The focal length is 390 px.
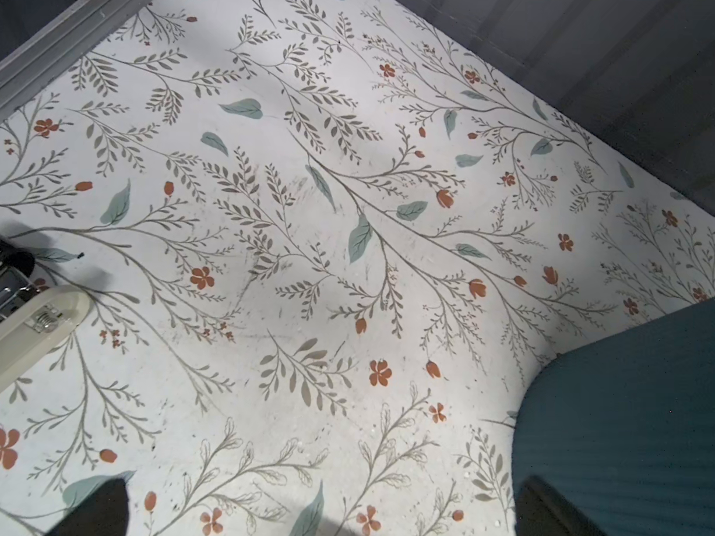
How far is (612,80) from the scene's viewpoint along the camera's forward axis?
41.9cm

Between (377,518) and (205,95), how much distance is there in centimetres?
29.4

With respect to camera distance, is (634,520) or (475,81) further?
(475,81)

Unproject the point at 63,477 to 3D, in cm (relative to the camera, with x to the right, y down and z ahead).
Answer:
(-14.7, 9.8, 18.0)

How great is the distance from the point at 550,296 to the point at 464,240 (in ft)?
0.270

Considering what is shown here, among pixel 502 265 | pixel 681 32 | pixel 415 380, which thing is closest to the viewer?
pixel 415 380

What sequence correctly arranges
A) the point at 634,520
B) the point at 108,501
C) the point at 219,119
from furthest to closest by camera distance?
the point at 219,119 → the point at 634,520 → the point at 108,501

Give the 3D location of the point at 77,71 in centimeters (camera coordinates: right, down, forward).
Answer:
(-19.7, -12.9, 26.0)

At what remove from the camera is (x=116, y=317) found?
21.4 cm

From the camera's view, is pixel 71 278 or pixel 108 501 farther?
pixel 71 278

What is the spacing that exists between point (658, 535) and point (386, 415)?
0.436ft

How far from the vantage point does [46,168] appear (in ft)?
0.754

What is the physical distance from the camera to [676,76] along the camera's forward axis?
39.8 centimetres

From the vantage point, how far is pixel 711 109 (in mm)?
410

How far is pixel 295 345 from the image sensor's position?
0.246m

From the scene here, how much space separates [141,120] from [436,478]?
29.8cm

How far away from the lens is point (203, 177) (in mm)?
265

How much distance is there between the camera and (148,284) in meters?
0.227

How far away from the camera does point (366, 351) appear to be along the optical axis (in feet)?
0.858

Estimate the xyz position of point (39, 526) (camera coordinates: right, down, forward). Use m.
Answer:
(-0.151, 0.115, 0.170)

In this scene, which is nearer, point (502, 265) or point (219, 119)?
point (219, 119)

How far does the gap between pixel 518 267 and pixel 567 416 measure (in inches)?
4.82

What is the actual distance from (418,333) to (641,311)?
218 millimetres
